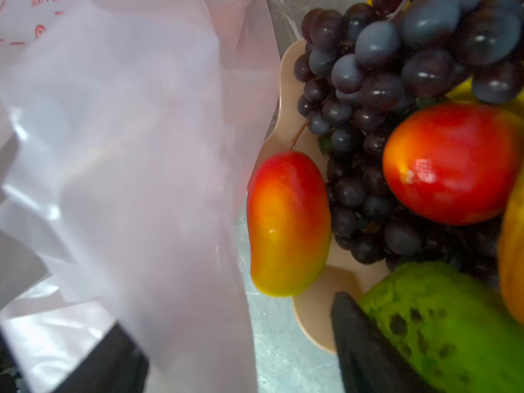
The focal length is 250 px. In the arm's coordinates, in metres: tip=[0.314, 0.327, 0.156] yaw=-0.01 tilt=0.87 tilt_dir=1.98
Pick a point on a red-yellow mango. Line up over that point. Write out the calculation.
Red-yellow mango: pixel (285, 224)
Spot straight below the gripper: (289, 289)
Offset right in the picture ≈ 0.004 m
Offset up in the picture ≈ 0.032 m
Picture right, in the arm's axes = (cos(yaw), sin(yaw)) = (cos(-0.01), sin(-0.01)) = (1.000, -0.010)
Picture up, in the arm's axes = (-sin(yaw), cos(yaw)) = (0.010, 1.000)
Move = offset right × picture right + offset up × picture up = 0.004 × (1.000, -0.010) + 0.032 × (0.010, 1.000) = (0.004, 0.032) m
New position = tip + move = (0.314, 0.327) + (0.004, 0.032) = (0.318, 0.359) m
Length of the move = √(0.004² + 0.032²) = 0.032 m
Lined up before the move (within 0.02 m)? 0.032 ≥ 0.02, so no
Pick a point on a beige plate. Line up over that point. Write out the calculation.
Beige plate: pixel (316, 306)
Spot straight below the gripper: (289, 289)
Offset right in the picture ≈ 0.009 m
Offset up in the picture ≈ -0.011 m
Picture right, in the arm's axes = (cos(yaw), sin(yaw)) = (cos(-0.01), sin(-0.01)) = (1.000, -0.010)
Picture up, in the arm's axes = (-sin(yaw), cos(yaw)) = (0.010, 1.000)
Move = offset right × picture right + offset up × picture up = 0.009 × (1.000, -0.010) + (-0.011) × (0.010, 1.000) = (0.009, -0.011) m
New position = tip + move = (0.314, 0.327) + (0.009, -0.011) = (0.323, 0.316) m
Length of the move = √(0.009² + (-0.011)²) = 0.014 m
Lined up before the move (within 0.02 m)? 0.014 < 0.02, so yes
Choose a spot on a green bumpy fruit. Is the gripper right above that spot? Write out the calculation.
Green bumpy fruit: pixel (441, 325)
Spot straight below the gripper: (289, 289)
Offset right in the picture ≈ 0.064 m
Offset up in the picture ≈ -0.005 m
Picture right, in the arm's axes = (cos(yaw), sin(yaw)) = (cos(-0.01), sin(-0.01)) = (1.000, -0.010)
Picture up, in the arm's axes = (-sin(yaw), cos(yaw)) = (0.010, 1.000)
Move = offset right × picture right + offset up × picture up = 0.064 × (1.000, -0.010) + (-0.005) × (0.010, 1.000) = (0.064, -0.006) m
New position = tip + move = (0.314, 0.327) + (0.064, -0.006) = (0.378, 0.321) m
Length of the move = √(0.064² + (-0.006)²) = 0.064 m
Lined up (within 0.02 m)? 0.064 ≥ 0.02, so no
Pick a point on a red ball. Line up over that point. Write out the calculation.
Red ball: pixel (449, 165)
Spot straight below the gripper: (289, 289)
Offset right in the picture ≈ 0.076 m
Offset up in the picture ≈ 0.049 m
Picture right, in the arm's axes = (cos(yaw), sin(yaw)) = (cos(-0.01), sin(-0.01)) = (1.000, -0.010)
Picture up, in the arm's axes = (-sin(yaw), cos(yaw)) = (0.010, 1.000)
Move = offset right × picture right + offset up × picture up = 0.076 × (1.000, -0.010) + 0.049 × (0.010, 1.000) = (0.076, 0.048) m
New position = tip + move = (0.314, 0.327) + (0.076, 0.048) = (0.390, 0.375) m
Length of the move = √(0.076² + 0.048²) = 0.090 m
Lined up before the move (within 0.02 m)? 0.090 ≥ 0.02, so no
